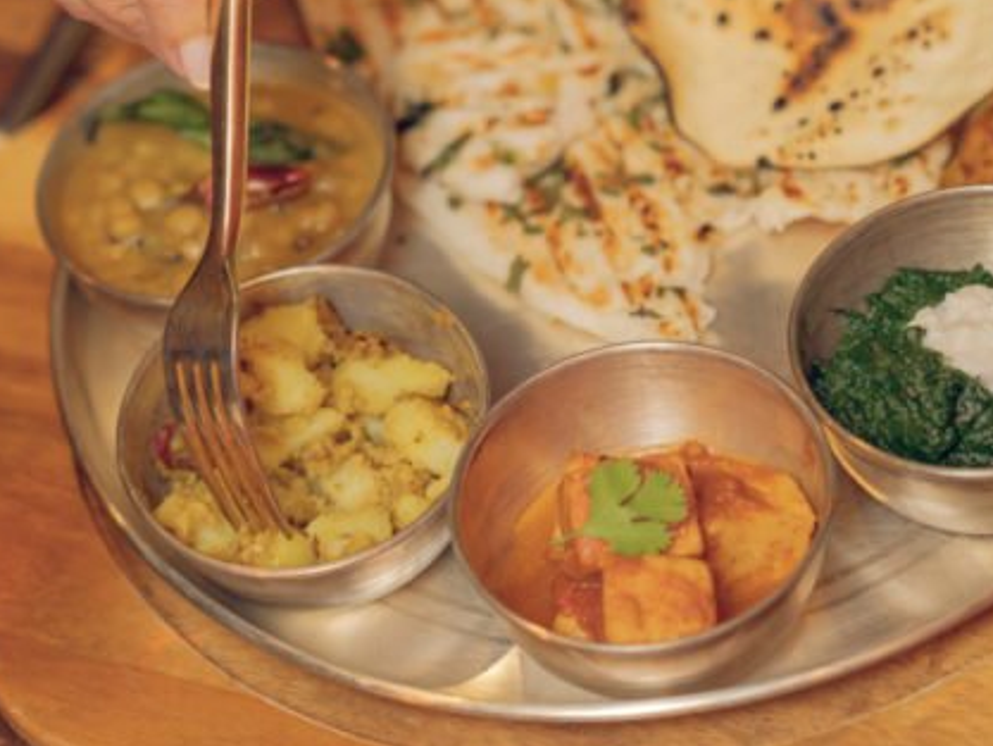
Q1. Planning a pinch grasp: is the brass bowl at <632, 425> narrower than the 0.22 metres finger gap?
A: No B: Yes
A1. B

